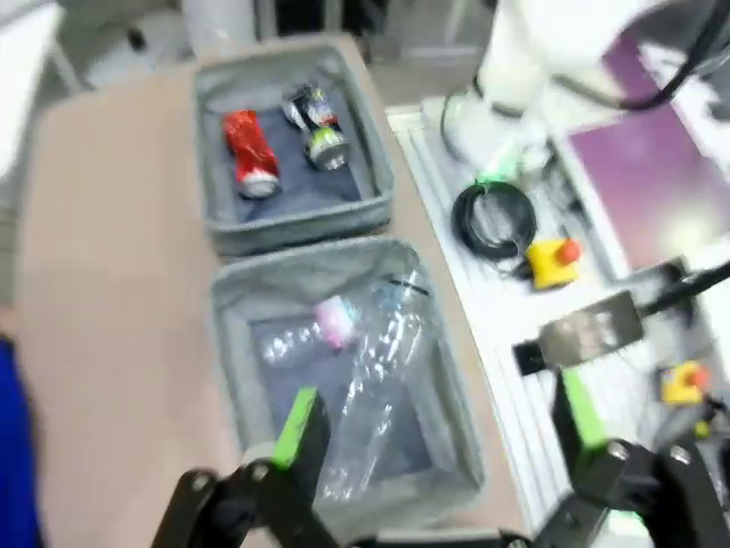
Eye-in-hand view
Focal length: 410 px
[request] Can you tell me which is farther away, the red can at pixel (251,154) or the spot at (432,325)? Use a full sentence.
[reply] Of the red can at pixel (251,154) and the spot at (432,325), the one with the larger depth is the red can at pixel (251,154).
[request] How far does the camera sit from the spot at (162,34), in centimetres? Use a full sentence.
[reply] The spot at (162,34) has a depth from the camera of 179.4 cm.
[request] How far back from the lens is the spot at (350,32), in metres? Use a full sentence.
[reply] The range from the camera to the spot at (350,32) is 1.726 m.
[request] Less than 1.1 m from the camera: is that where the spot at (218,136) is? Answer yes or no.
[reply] yes
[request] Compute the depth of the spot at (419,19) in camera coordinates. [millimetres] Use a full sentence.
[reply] The spot at (419,19) is at a depth of 1720 mm.
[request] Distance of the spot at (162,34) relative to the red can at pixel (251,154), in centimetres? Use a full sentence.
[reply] Between the red can at pixel (251,154) and the spot at (162,34), the distance is 201.2 cm.
